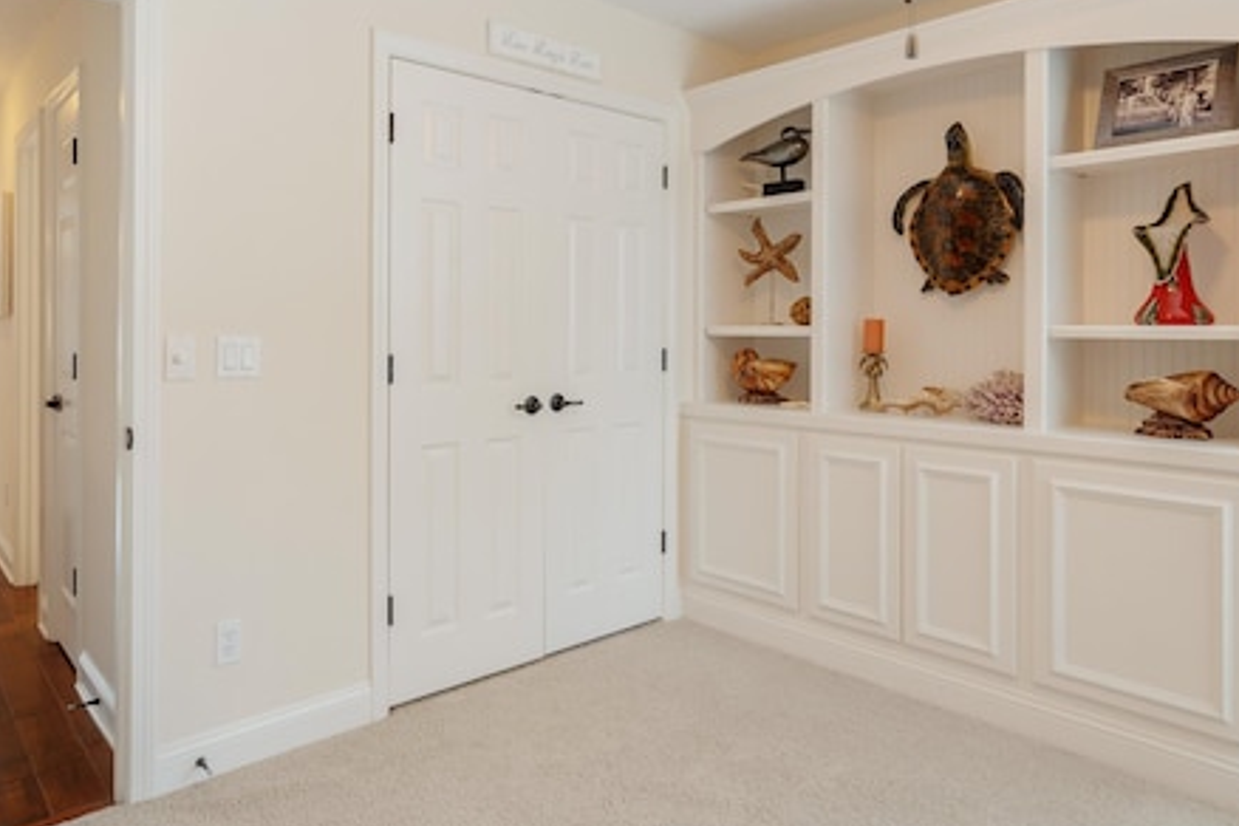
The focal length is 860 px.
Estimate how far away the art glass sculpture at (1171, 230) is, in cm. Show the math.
Edge pixels: (1188, 181), (1156, 280)
True size ≈ 32.0 cm
Apparent size = √((1188 - 1156)² + (280 - 181)²) = 104 px
Depth = focal length · true size / apparent size = 860 · 32.0 / 104 = 264.6 cm
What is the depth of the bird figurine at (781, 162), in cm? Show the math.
Edge pixels: (740, 157), (807, 157)
True size ≈ 27.9 cm
Apparent size = 807 - 740 = 67 px
Depth = focal length · true size / apparent size = 860 · 27.9 / 67 = 358.1 cm
